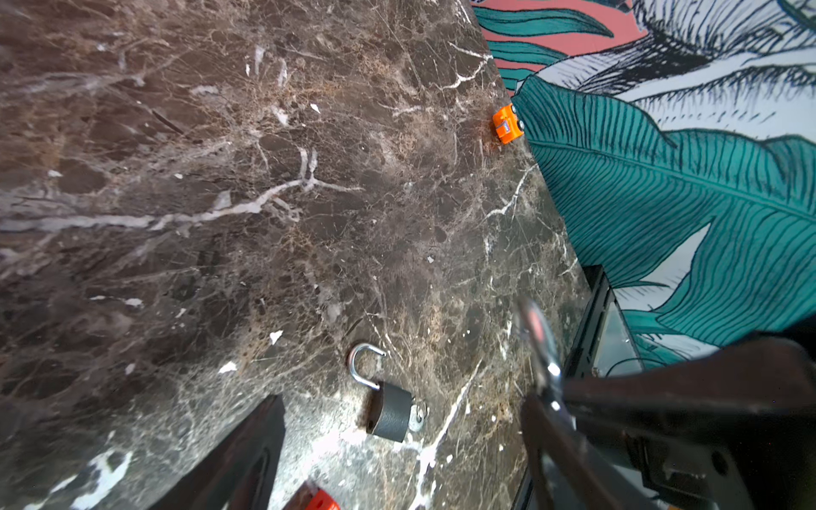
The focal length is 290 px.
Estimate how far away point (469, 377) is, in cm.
27.3
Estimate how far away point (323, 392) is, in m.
0.187
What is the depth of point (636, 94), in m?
0.428
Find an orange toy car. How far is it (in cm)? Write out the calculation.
Pixel: (508, 124)
Edge pixels: (500, 110), (516, 138)
Apparent size = √((516 − 500)² + (138 − 110)²) = 32 px
Actual size ≈ 4.2 cm
Distance = focal length × actual size / apparent size = 290 × 4.2 / 32 = 38.1 cm
